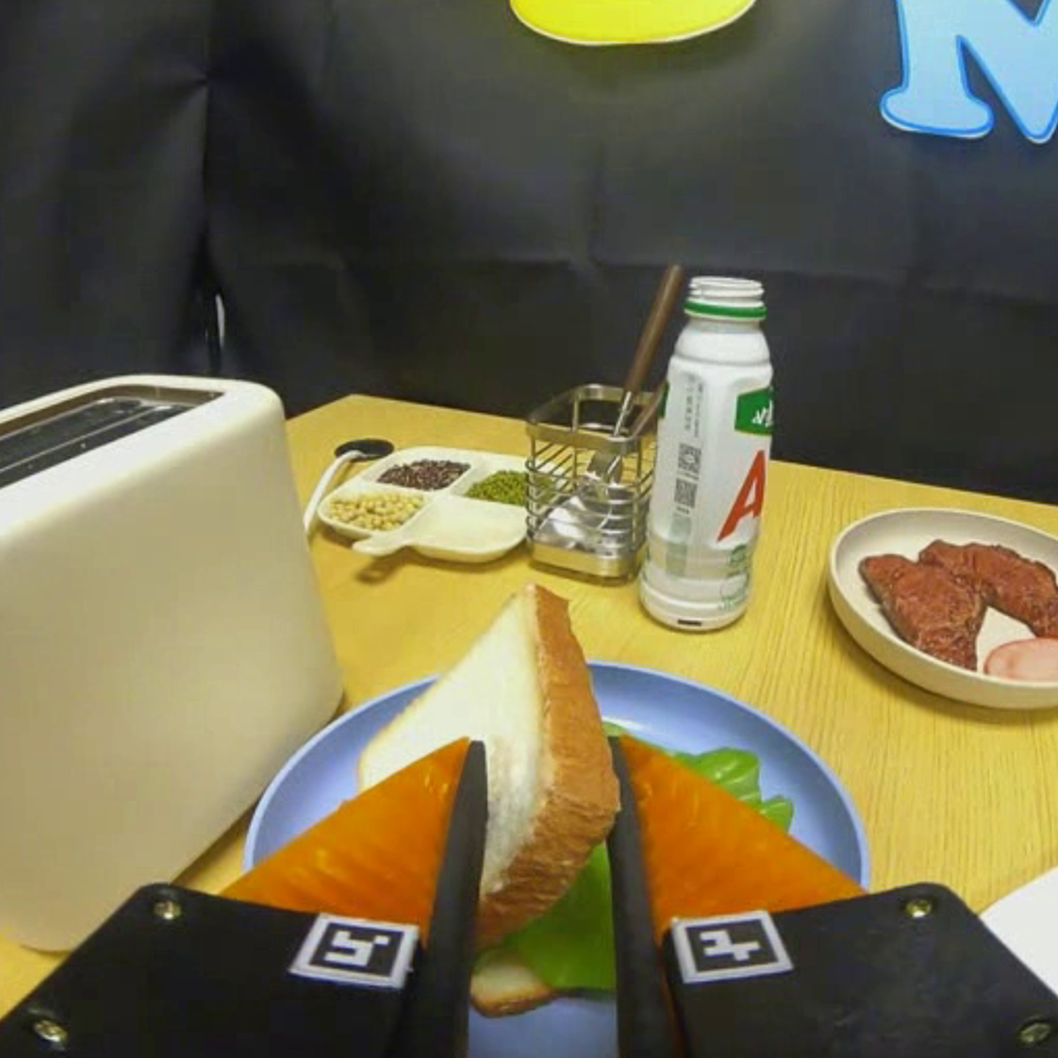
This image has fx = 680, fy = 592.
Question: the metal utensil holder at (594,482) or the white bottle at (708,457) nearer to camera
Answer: the white bottle

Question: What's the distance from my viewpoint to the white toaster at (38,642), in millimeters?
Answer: 132mm

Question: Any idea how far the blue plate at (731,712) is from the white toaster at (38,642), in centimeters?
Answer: 24.3cm

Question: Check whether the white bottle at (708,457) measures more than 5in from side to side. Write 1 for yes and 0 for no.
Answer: 0

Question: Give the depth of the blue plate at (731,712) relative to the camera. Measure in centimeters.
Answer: 25.1cm

